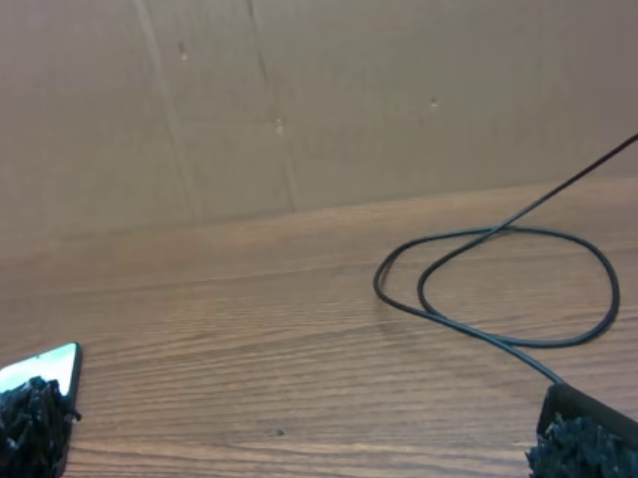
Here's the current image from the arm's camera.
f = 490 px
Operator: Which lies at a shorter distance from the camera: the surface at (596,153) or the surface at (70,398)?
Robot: The surface at (70,398)
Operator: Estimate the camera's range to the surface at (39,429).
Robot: 8.4 cm
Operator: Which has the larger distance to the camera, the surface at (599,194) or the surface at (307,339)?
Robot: The surface at (599,194)
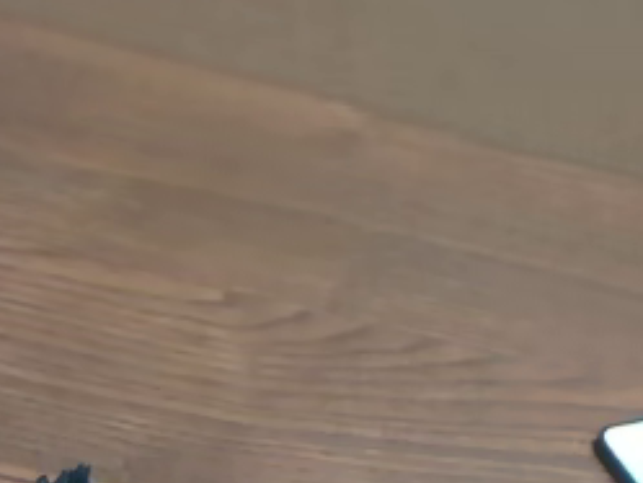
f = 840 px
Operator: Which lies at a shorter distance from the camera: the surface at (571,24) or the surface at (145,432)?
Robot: The surface at (145,432)
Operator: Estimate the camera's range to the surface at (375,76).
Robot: 61.8 cm
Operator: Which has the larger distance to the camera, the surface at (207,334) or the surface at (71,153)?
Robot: The surface at (71,153)
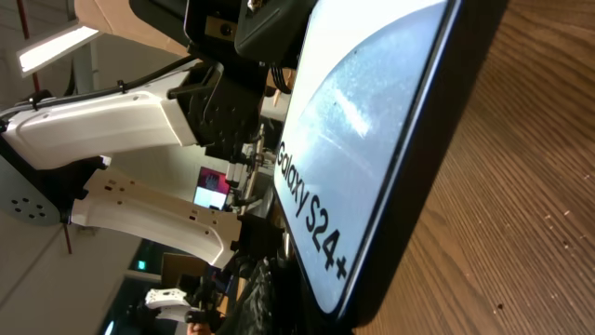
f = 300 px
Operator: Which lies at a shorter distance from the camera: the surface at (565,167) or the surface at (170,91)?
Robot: The surface at (565,167)
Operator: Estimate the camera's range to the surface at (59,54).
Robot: 315.2 cm
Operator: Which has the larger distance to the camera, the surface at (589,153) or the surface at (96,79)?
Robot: The surface at (96,79)
